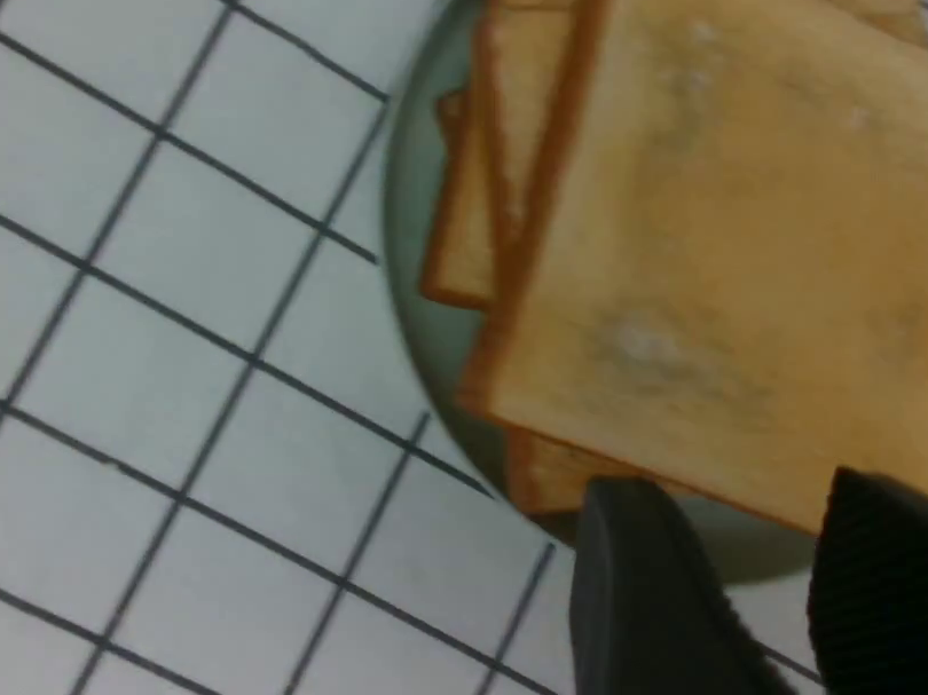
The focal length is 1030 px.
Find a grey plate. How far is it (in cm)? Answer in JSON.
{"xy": [757, 550], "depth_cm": 29.0}
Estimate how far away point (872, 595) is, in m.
0.104
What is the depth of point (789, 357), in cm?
23.3
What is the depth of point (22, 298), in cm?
25.7
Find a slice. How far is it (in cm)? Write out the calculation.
Position in the image: (742, 321)
Opposite edges: (694, 488), (839, 10)
Size in pixels = √((839 − 694)² + (488 − 10)²) = 500 px
Actual size ≈ 11.4 cm
Distance = focal length × actual size ÷ size in pixels = 1030 × 11.4 ÷ 500 = 23.5 cm
